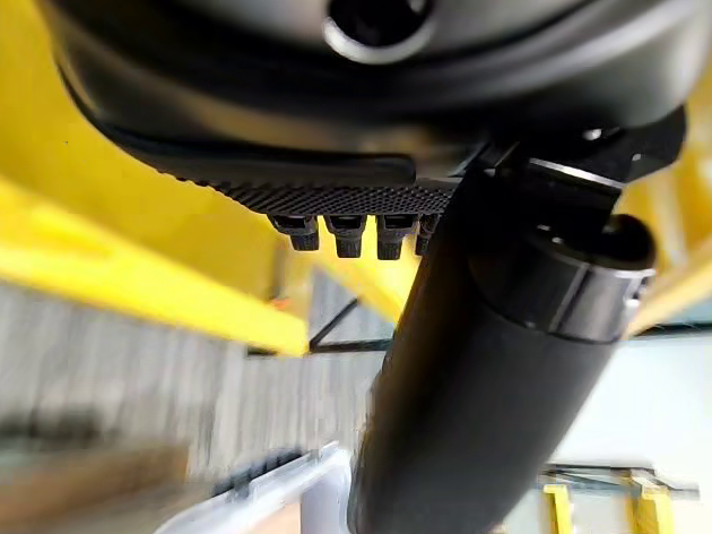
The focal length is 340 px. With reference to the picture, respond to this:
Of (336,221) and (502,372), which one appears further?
(336,221)

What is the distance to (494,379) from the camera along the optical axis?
0.060 meters

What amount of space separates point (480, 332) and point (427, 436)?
0.089 ft

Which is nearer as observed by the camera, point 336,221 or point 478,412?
point 478,412

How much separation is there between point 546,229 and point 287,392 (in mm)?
1224

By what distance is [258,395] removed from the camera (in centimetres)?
103.0

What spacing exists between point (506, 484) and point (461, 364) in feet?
0.108

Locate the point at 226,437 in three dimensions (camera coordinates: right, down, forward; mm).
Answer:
(-341, 450, 899)

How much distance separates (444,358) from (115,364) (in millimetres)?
789

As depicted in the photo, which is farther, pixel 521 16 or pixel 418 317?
pixel 418 317

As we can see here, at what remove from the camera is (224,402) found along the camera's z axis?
90.4cm

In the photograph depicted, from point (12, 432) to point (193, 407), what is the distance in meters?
0.343

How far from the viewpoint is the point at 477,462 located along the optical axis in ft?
0.225

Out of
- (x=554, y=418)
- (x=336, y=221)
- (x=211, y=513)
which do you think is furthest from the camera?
(x=211, y=513)

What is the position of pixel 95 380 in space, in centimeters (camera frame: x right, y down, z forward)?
(-47.2, 20.7, 63.3)

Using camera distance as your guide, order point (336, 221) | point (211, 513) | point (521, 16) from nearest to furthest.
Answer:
point (521, 16)
point (336, 221)
point (211, 513)

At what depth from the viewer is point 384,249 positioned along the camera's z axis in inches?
6.13

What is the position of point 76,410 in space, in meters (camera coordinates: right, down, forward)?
(-0.480, 0.247, 0.597)

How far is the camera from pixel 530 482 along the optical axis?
2.83 inches

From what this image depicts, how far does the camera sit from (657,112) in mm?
47

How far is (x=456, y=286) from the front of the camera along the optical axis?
2.33 inches

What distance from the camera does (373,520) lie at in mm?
82

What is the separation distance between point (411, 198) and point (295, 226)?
0.065 metres
